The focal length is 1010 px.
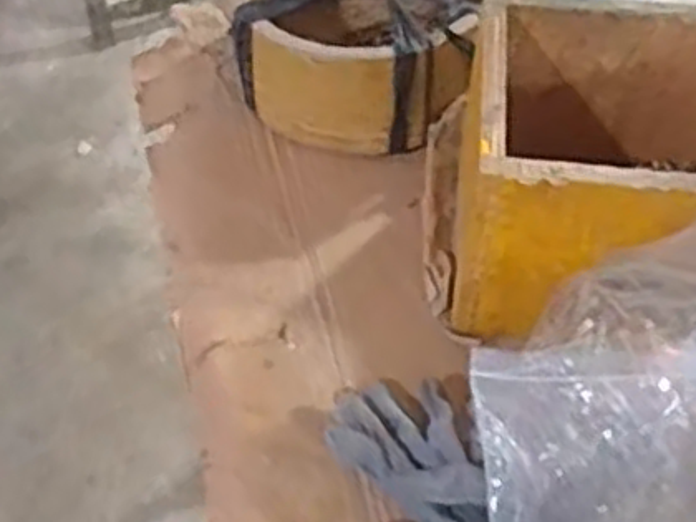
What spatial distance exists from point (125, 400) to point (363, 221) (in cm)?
100.0

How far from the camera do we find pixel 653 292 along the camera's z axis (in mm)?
649

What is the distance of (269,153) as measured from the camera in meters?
0.875

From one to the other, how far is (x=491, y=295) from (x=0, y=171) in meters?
1.604

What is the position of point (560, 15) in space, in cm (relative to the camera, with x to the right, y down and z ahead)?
(15.2, -17.5, 73.1)

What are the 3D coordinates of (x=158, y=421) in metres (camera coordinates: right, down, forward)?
(-0.326, 0.277, 1.716)

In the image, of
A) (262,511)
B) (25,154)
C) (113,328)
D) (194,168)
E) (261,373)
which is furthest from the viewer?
(25,154)

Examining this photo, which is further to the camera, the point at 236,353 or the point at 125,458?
the point at 125,458

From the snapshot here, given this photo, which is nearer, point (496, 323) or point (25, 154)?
point (496, 323)

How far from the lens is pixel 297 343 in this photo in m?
0.749

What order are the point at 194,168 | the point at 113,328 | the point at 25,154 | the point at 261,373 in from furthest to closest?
the point at 25,154 → the point at 113,328 → the point at 194,168 → the point at 261,373

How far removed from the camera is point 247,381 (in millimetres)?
737

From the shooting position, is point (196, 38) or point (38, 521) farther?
point (38, 521)

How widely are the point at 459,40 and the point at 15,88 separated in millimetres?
1581

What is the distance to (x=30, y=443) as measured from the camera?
5.586 feet

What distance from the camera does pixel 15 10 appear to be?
2412 mm

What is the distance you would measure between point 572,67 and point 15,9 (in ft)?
6.433

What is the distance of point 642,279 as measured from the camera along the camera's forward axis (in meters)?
0.648

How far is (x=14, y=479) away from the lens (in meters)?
1.688

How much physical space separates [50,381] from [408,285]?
3.778 ft

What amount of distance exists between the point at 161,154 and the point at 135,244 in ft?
3.428

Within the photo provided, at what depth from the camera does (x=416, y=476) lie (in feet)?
2.093

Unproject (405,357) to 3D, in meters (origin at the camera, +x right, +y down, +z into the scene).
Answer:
(0.042, 0.071, 0.739)
